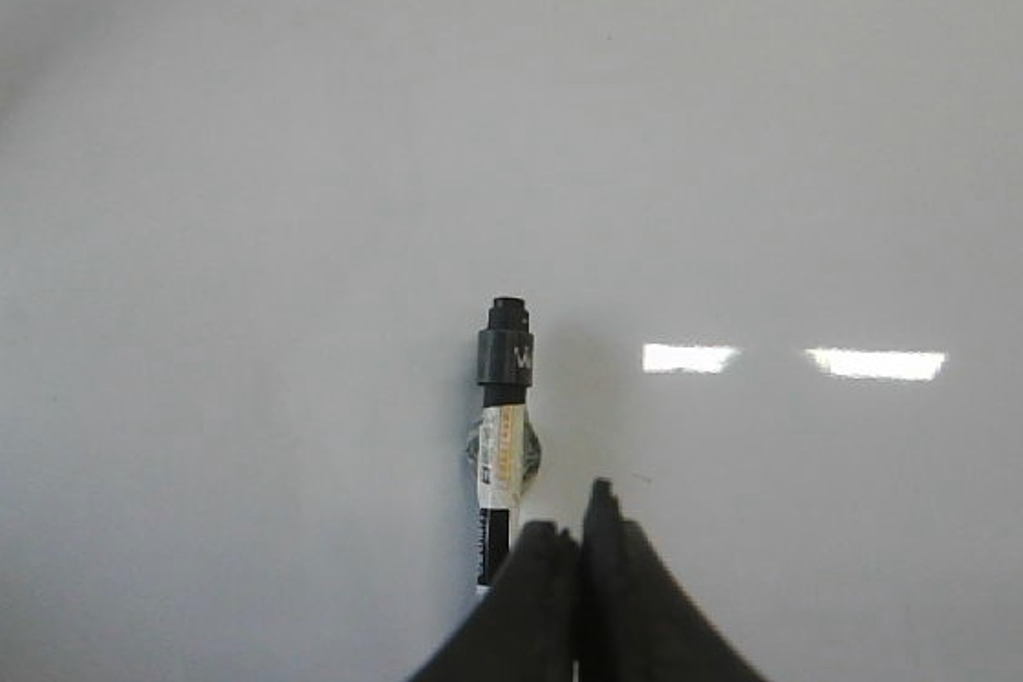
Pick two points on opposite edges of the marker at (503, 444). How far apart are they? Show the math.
True span ≈ 1.7 cm
Edges: (478, 444), (522, 444)
Span in the image = 522 - 478 = 44 px
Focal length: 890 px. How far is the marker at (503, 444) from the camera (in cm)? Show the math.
Depth = focal length · true span / span in the image = 890 · 1.7 / 44 = 34.4 cm
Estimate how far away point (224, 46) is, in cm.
37.6
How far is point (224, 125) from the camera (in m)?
0.373
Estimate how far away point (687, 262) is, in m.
0.368
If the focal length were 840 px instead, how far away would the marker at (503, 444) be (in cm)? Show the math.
Depth = focal length · true span / span in the image = 840 · 1.7 / 44 = 32.5 cm
